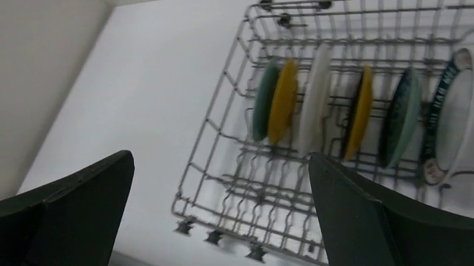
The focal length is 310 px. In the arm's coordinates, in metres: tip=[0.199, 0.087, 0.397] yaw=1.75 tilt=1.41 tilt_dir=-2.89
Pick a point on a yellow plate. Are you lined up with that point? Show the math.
Yellow plate: pixel (284, 95)
Spot straight below the gripper: (334, 251)
Error right in the image ≈ -0.023 m
Error up in the image ≈ 0.203 m
Image right, in the arm's axes = (cos(yaw), sin(yaw)) = (cos(1.75), sin(1.75)) = (-0.178, 0.984)
Image up, in the arm's axes = (-sin(yaw), cos(yaw)) = (-0.984, -0.178)
Move = error right × image right + error up × image up = -0.023 × (-0.178, 0.984) + 0.203 × (-0.984, -0.178) = (-0.196, -0.059) m
Goal = tip + move = (0.199, 0.087) + (-0.196, -0.059) = (0.003, 0.028) m
Length of the move = √((-0.196)² + (-0.059)²) = 0.205 m
Lined up (within 0.02 m)? 0.205 ≥ 0.02, so no
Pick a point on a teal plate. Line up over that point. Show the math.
Teal plate: pixel (401, 119)
Spot straight below the gripper: (334, 251)
Error right in the image ≈ 0.123 m
Error up in the image ≈ 0.148 m
Image right, in the arm's axes = (cos(yaw), sin(yaw)) = (cos(1.75), sin(1.75)) = (-0.178, 0.984)
Image up, in the arm's axes = (-sin(yaw), cos(yaw)) = (-0.984, -0.178)
Move = error right × image right + error up × image up = 0.123 × (-0.178, 0.984) + 0.148 × (-0.984, -0.178) = (-0.168, 0.095) m
Goal = tip + move = (0.199, 0.087) + (-0.168, 0.095) = (0.031, 0.182) m
Length of the move = √((-0.168)² + 0.095²) = 0.193 m
Already lined up (within 0.02 m)? 0.193 ≥ 0.02, so no
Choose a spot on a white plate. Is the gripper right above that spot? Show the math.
White plate: pixel (320, 77)
Spot straight below the gripper: (334, 251)
Error right in the image ≈ 0.033 m (measured in the arm's xy plane; from this camera angle, the point appears left of the landing spot)
Error up in the image ≈ 0.199 m
Image right, in the arm's axes = (cos(yaw), sin(yaw)) = (cos(1.75), sin(1.75)) = (-0.178, 0.984)
Image up, in the arm's axes = (-sin(yaw), cos(yaw)) = (-0.984, -0.178)
Move = error right × image right + error up × image up = 0.033 × (-0.178, 0.984) + 0.199 × (-0.984, -0.178) = (-0.202, -0.003) m
Goal = tip + move = (0.199, 0.087) + (-0.202, -0.003) = (-0.003, 0.084) m
Length of the move = √((-0.202)² + (-0.003)²) = 0.202 m
Lined up (within 0.02 m)? 0.202 ≥ 0.02, so no
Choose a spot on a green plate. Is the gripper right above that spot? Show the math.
Green plate: pixel (270, 76)
Spot straight below the gripper: (334, 251)
Error right in the image ≈ -0.038 m
Error up in the image ≈ 0.232 m
Image right, in the arm's axes = (cos(yaw), sin(yaw)) = (cos(1.75), sin(1.75)) = (-0.178, 0.984)
Image up, in the arm's axes = (-sin(yaw), cos(yaw)) = (-0.984, -0.178)
Move = error right × image right + error up × image up = -0.038 × (-0.178, 0.984) + 0.232 × (-0.984, -0.178) = (-0.222, -0.079) m
Goal = tip + move = (0.199, 0.087) + (-0.222, -0.079) = (-0.023, 0.008) m
Length of the move = √((-0.222)² + (-0.079)²) = 0.236 m
Lined up (within 0.02 m)? 0.236 ≥ 0.02, so no
